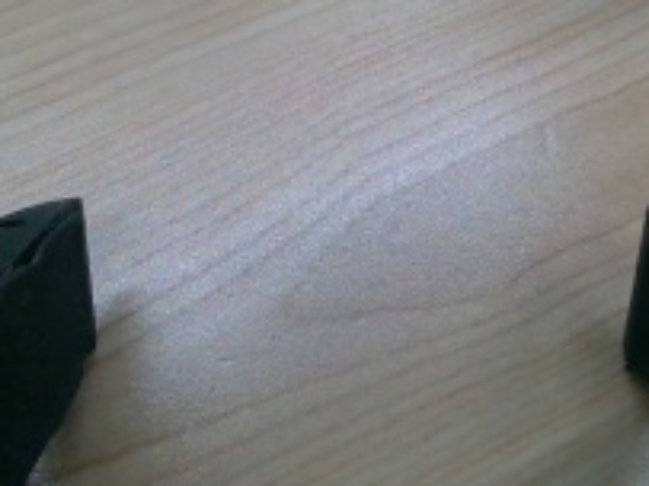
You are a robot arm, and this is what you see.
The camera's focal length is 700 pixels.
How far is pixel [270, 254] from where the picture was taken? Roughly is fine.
12 cm

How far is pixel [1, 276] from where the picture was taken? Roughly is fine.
7 cm

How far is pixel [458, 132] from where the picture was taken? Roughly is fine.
13 cm

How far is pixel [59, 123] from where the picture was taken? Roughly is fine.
12 cm

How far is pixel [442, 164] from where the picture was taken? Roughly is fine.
12 cm

